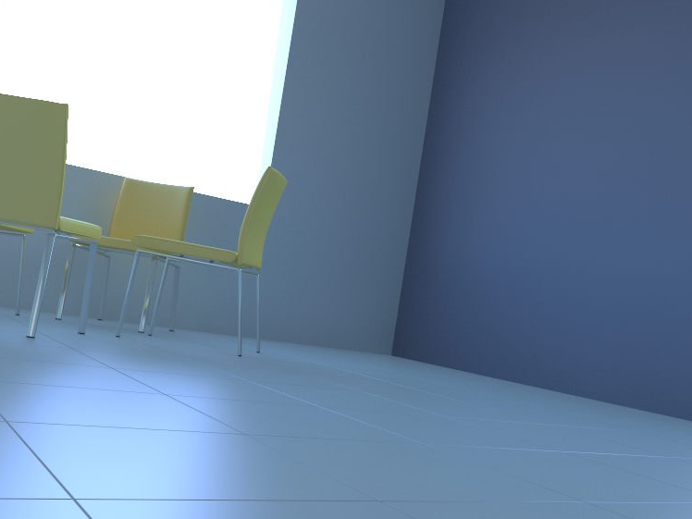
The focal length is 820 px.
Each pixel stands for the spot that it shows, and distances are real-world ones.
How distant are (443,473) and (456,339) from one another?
3.27m

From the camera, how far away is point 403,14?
4.93 meters

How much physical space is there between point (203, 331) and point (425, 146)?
1764mm

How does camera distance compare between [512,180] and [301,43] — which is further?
[301,43]

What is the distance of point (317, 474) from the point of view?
1.06 metres

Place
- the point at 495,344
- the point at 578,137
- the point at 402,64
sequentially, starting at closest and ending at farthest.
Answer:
the point at 578,137
the point at 495,344
the point at 402,64

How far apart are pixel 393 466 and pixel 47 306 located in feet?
10.2

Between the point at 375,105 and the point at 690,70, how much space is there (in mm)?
1905

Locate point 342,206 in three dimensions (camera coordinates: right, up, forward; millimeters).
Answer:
(-17, 303, 4744)

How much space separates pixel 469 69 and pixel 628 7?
1.13m

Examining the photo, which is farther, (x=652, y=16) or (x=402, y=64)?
(x=402, y=64)

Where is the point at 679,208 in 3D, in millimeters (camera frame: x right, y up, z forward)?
(1379, 211, 3357)

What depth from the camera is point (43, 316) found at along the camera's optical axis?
356 centimetres

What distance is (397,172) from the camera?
4932 millimetres

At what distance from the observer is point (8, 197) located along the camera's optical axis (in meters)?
2.49

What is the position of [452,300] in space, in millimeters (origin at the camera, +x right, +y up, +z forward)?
(593, -226, 4526)

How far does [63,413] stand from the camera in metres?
1.23

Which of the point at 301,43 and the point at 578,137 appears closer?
the point at 578,137

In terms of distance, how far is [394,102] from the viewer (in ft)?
16.1

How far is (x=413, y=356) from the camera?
15.6ft

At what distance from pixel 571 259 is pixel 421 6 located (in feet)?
6.60

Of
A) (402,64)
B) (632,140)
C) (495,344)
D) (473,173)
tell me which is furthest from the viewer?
(402,64)

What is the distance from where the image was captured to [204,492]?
878 mm
